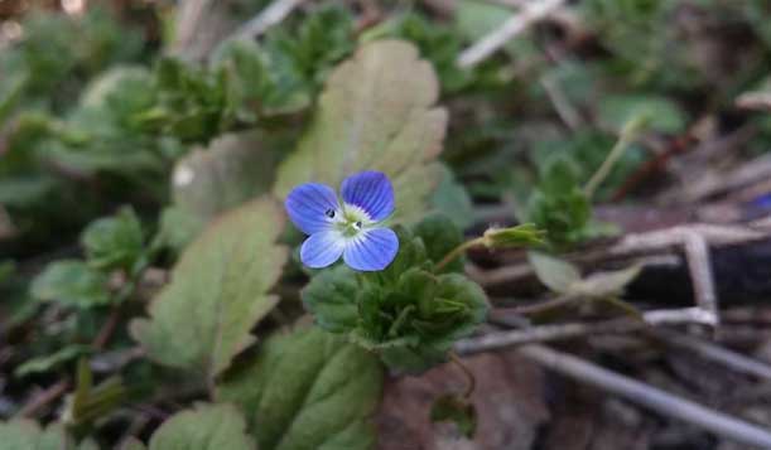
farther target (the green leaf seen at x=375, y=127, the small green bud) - the green leaf
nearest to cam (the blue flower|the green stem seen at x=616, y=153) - the blue flower
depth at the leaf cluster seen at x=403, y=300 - 4.2 in
